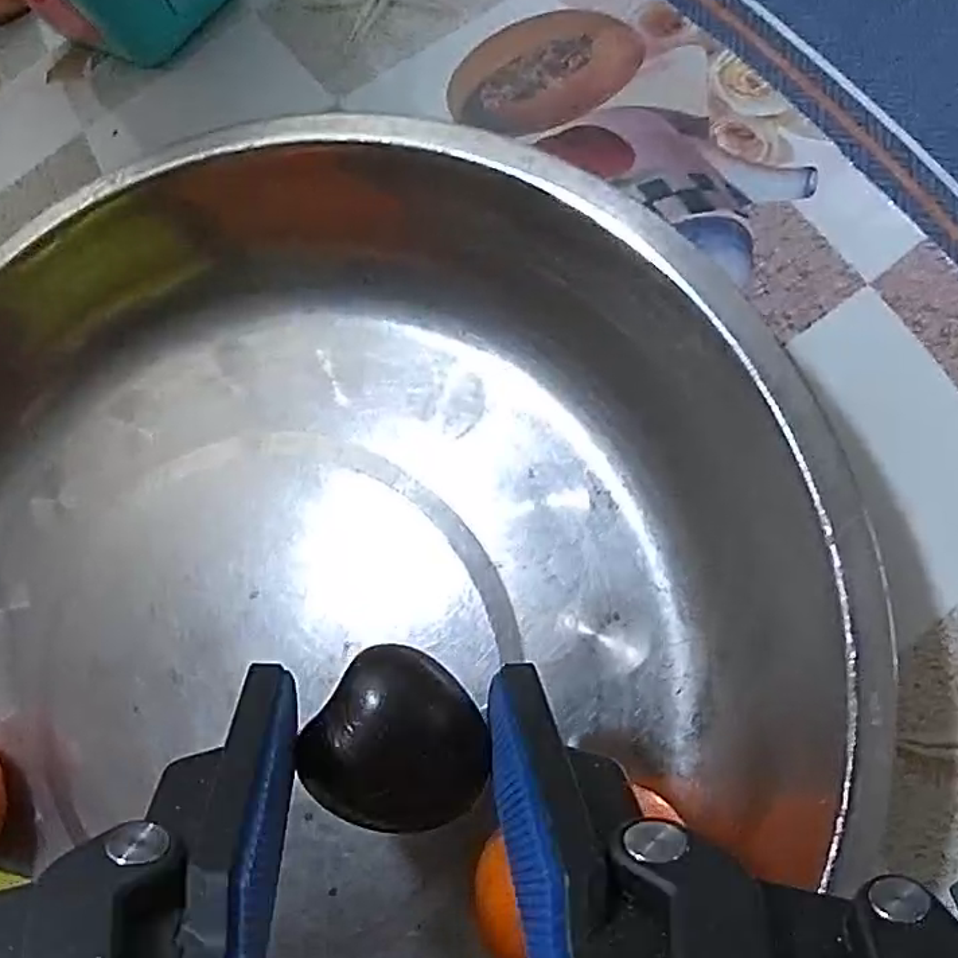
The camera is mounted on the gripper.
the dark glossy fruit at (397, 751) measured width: 2.6 centimeters
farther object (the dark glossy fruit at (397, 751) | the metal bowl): the metal bowl
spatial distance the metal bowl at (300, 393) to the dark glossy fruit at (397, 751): 9.2 centimeters
